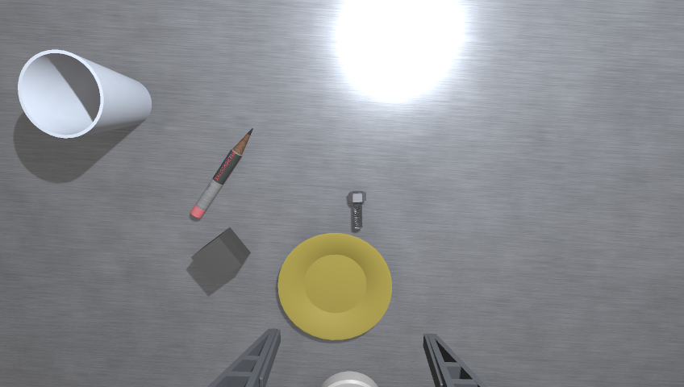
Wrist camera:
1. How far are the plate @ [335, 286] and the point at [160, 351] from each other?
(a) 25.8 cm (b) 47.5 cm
a
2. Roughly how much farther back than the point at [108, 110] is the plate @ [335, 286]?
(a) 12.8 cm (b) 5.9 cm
a
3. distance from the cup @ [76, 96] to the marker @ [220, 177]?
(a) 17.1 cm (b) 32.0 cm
a
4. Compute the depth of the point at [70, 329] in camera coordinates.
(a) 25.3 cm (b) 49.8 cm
b
